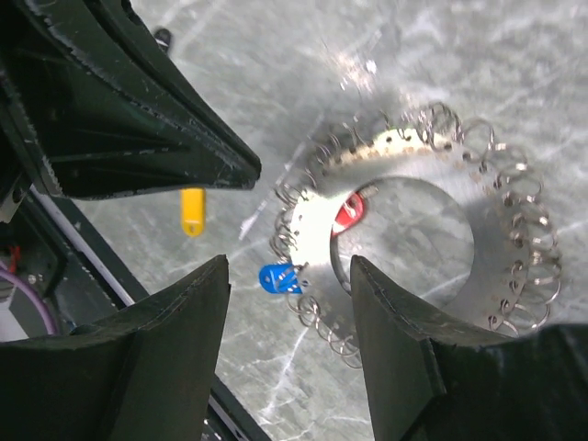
Q: Along the gripper's pointing direction, how far is the fingertip plane from the blue-capped key (centimetres)? No need to be exact. Answer in a sentence.
A: Depth-wise, along the approach, the blue-capped key lies in front of the fingers by 5 centimetres.
Q: Tell me which way, left or right, the TCP should go for the blue-capped key. Answer in a sentence.
A: The side of the gripper that the blue-capped key is on is the left.
